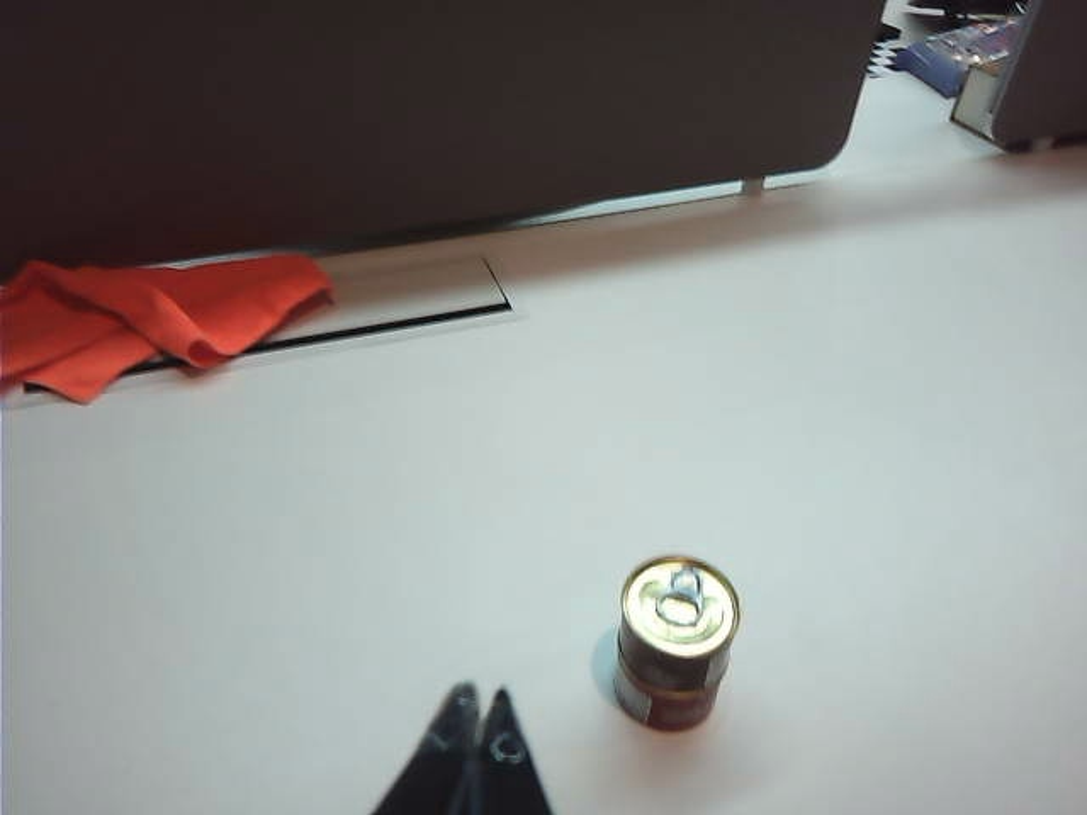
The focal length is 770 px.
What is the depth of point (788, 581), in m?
0.453
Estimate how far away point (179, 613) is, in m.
0.428
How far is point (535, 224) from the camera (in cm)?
77.8
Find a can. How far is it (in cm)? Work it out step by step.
Pixel: (676, 603)
Edge pixels: (671, 730), (683, 555)
Size in the image = √((683 − 671)² + (730 − 555)²) = 175 px
True size ≈ 8.5 cm
Depth = focal length × true size ÷ size in the image = 770 × 8.5 ÷ 175 = 37.4 cm
